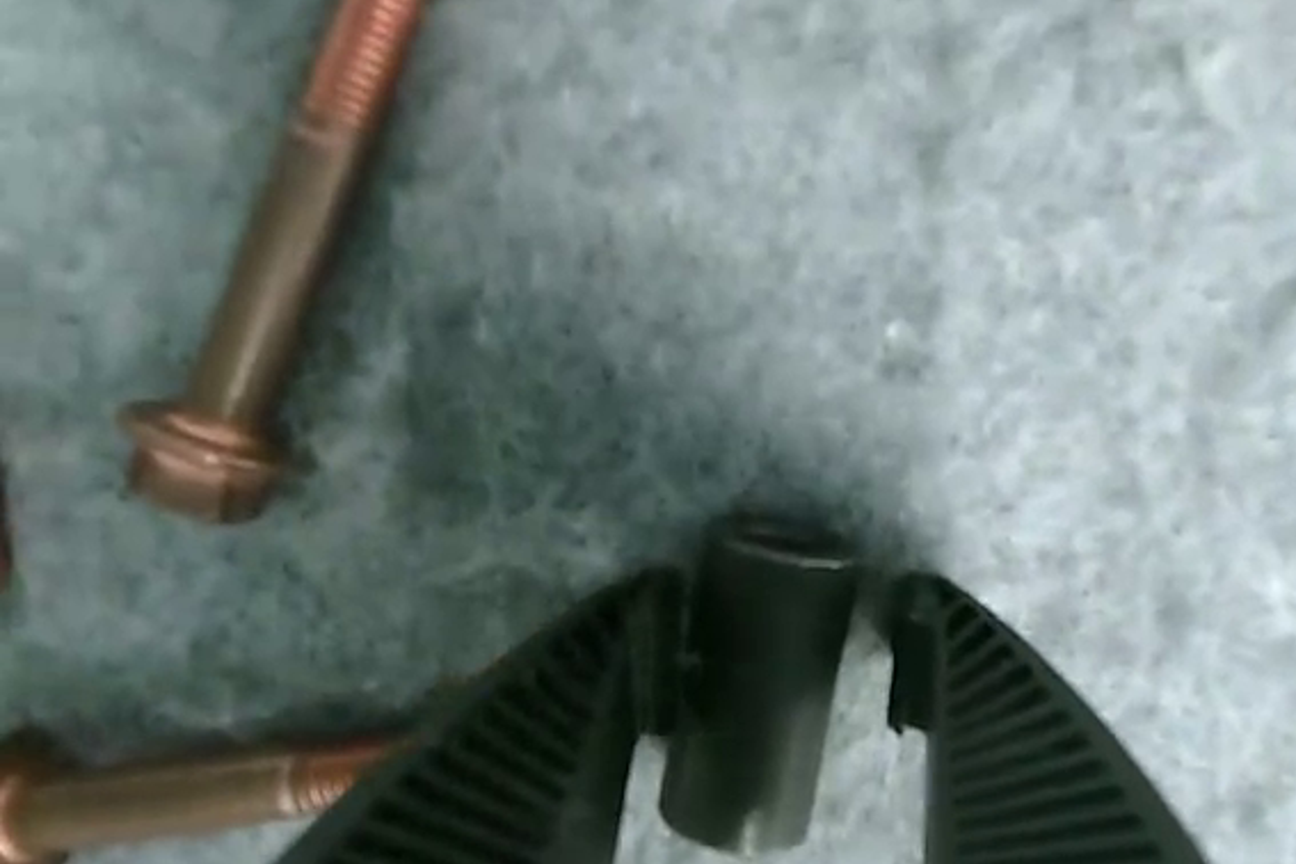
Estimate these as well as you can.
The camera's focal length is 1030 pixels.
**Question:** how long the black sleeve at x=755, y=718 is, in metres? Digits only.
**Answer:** 0.034

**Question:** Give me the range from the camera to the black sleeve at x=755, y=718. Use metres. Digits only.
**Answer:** 0.106

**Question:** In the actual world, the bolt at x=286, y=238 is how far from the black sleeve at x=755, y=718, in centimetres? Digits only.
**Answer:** 7.3

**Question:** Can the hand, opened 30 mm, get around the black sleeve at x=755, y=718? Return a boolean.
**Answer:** True

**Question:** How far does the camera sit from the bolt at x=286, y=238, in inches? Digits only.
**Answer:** 4.5

